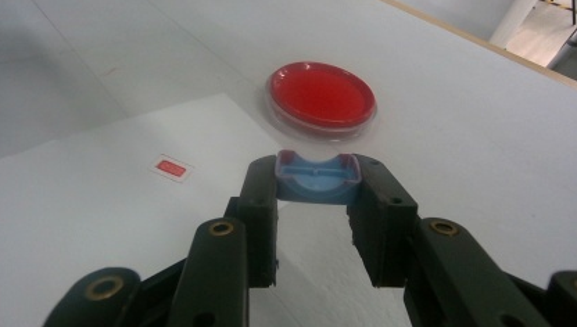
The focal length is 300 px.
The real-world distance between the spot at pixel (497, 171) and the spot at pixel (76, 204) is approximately 10 in.
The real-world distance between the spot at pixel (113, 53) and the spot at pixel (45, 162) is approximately 5 in.
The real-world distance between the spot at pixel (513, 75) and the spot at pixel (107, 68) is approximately 15 in.
